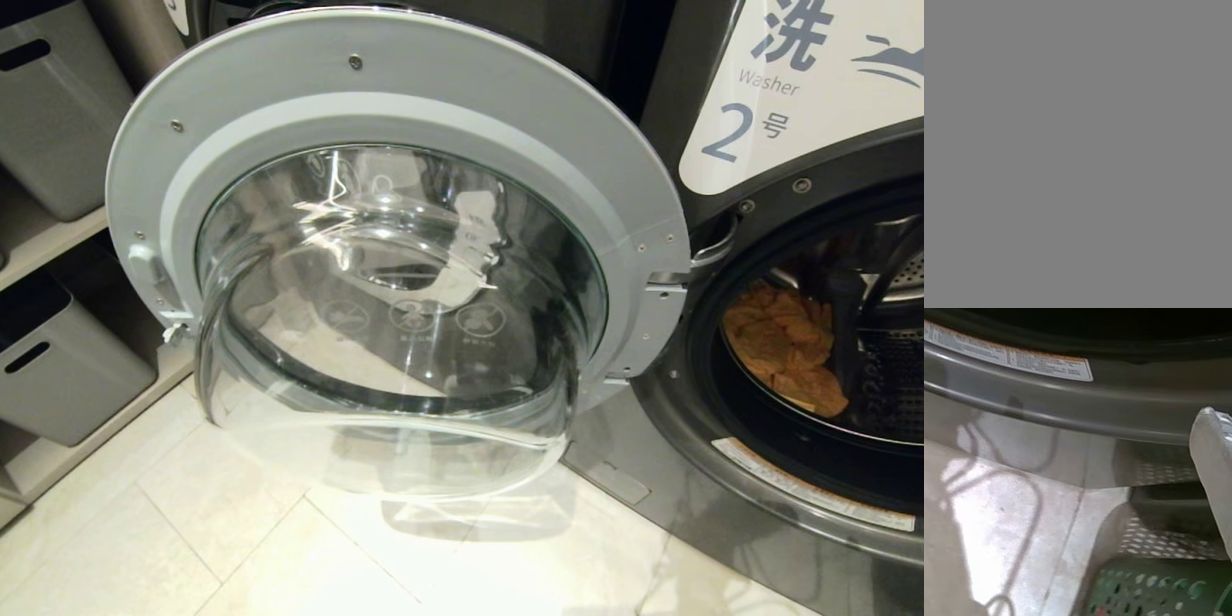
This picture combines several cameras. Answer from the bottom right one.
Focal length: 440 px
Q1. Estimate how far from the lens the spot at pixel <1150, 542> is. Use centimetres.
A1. 68.5 centimetres

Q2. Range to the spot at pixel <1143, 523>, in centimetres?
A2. 70.9 centimetres

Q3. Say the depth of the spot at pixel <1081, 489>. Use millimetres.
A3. 697 millimetres

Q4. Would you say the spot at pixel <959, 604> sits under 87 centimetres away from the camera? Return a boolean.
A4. True

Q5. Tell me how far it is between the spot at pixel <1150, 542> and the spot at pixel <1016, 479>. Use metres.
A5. 0.214 metres

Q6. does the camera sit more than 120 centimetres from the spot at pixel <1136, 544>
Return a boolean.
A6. False

